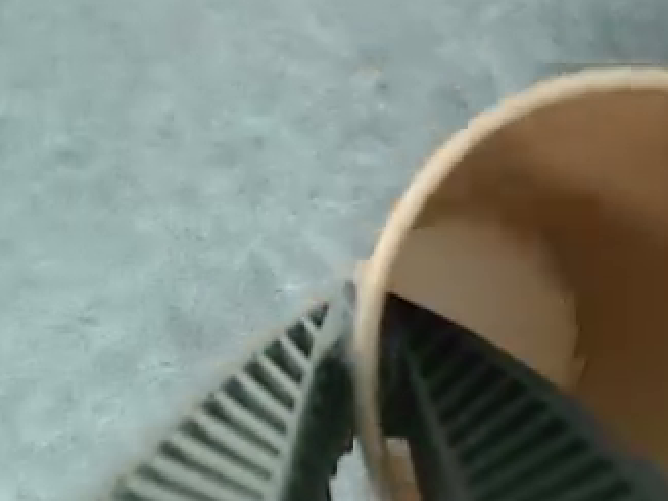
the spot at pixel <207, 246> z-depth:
0.277 metres
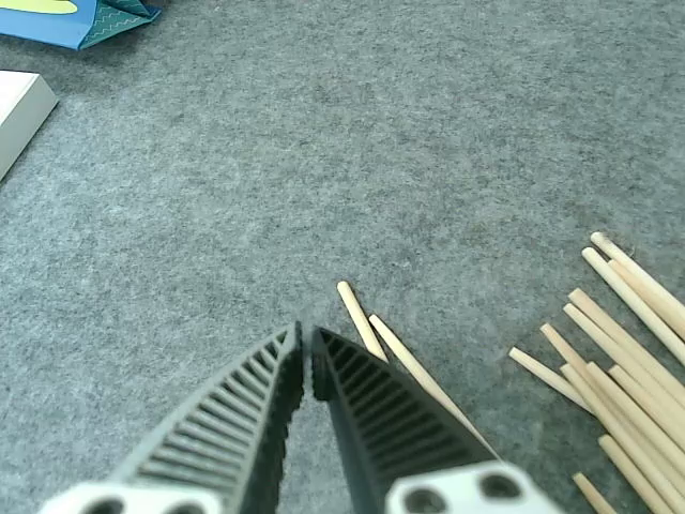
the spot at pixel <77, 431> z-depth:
0.212 metres
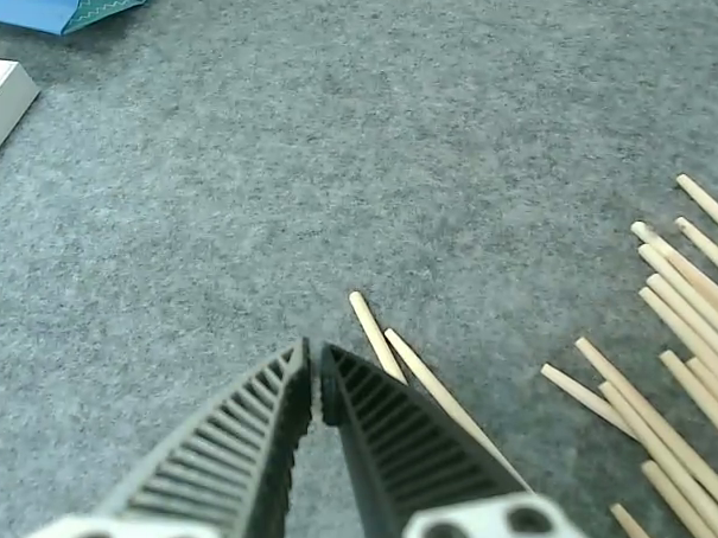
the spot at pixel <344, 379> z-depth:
0.119 metres
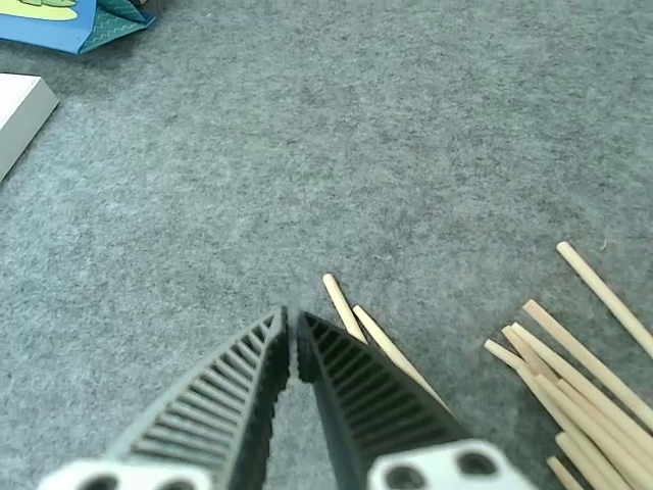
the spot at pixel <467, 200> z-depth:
0.245 metres
